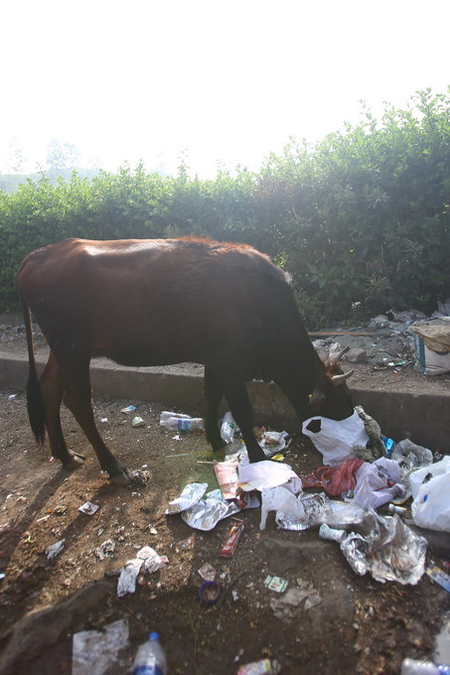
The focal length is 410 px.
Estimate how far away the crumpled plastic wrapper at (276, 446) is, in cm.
372.5
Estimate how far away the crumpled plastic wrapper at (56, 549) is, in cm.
259.8
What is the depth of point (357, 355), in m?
4.398
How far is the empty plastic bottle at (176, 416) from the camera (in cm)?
423.0
